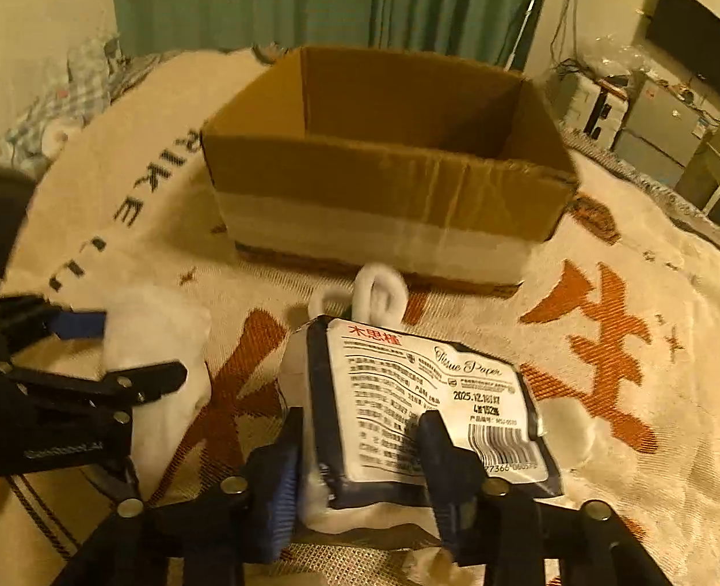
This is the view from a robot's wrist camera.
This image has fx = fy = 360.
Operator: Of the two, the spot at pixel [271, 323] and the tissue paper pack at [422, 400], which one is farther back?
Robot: the spot at pixel [271, 323]
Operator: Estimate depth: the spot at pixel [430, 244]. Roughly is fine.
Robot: 21 cm
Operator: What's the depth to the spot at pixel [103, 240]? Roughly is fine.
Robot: 29 cm
